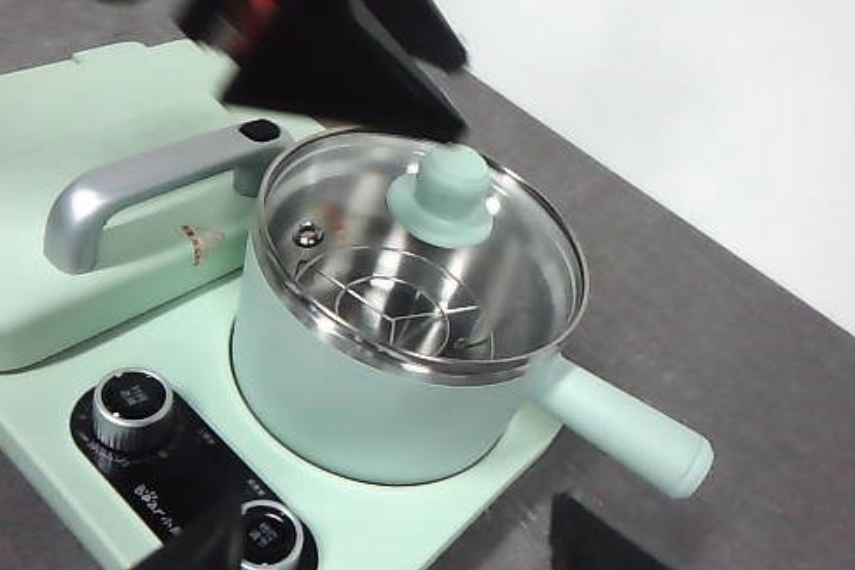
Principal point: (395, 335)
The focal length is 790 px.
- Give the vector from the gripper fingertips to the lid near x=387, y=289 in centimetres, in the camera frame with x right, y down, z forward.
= [-0.5, -5.3, 28.5]
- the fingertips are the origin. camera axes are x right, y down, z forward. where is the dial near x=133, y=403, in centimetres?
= [-11.3, 0.0, 21.6]
